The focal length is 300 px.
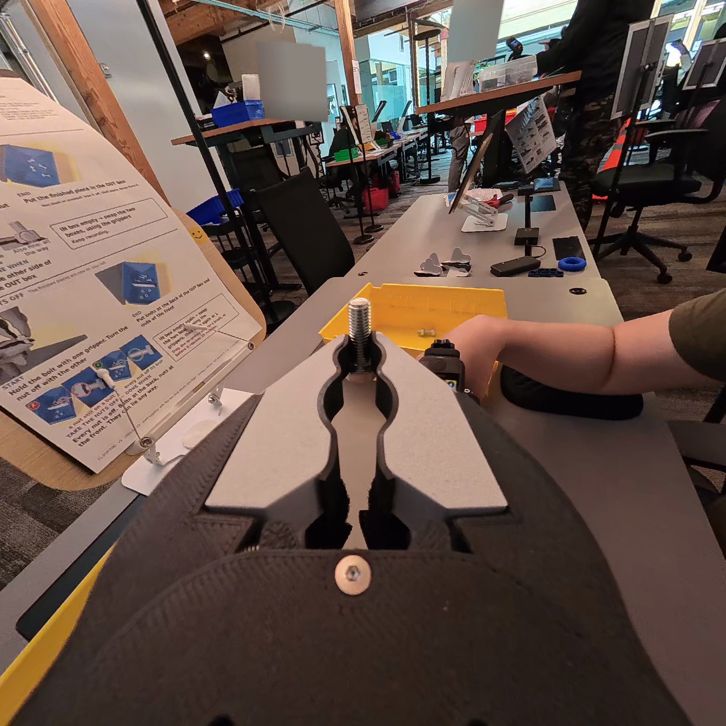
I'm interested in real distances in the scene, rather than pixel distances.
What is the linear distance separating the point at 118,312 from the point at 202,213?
2.294 m

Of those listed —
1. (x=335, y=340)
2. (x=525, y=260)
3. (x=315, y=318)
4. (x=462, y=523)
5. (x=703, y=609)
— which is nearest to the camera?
(x=462, y=523)

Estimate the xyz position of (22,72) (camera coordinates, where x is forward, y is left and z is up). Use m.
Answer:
(3.016, 3.375, 2.873)

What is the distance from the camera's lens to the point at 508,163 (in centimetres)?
240.5

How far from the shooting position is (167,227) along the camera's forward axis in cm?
41.9

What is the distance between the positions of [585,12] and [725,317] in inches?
75.13

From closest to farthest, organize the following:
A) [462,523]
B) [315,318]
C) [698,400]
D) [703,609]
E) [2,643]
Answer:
[462,523] < [703,609] < [2,643] < [315,318] < [698,400]

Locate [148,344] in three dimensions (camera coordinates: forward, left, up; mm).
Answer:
(380, 268, 23)

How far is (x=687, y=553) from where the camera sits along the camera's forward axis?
11.91 inches

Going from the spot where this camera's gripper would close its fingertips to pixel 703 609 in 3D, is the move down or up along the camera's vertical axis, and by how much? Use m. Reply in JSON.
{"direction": "down", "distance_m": 0.232}

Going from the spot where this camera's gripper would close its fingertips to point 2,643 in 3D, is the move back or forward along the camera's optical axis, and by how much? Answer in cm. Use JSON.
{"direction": "forward", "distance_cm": 18.5}

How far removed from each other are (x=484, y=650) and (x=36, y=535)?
1.958m

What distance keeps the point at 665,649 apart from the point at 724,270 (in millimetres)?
789

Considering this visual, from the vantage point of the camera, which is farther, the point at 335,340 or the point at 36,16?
the point at 36,16

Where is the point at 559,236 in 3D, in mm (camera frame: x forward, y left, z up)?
(1055, -681, 439)

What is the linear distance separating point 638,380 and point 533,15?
6.850 meters

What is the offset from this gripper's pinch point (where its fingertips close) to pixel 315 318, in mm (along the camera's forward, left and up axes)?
(658, 127, 103)

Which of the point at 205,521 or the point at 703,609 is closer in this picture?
the point at 205,521

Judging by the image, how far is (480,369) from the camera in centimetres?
36.0

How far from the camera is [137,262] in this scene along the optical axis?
38.4 centimetres

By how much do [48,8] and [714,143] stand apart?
388.1cm

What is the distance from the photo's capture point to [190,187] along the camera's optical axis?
4743 mm

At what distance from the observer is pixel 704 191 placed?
1770mm

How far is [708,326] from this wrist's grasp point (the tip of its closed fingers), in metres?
0.412

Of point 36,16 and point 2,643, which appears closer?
point 2,643

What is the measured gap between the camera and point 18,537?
1.270 m

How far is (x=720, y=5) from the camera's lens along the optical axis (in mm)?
3962
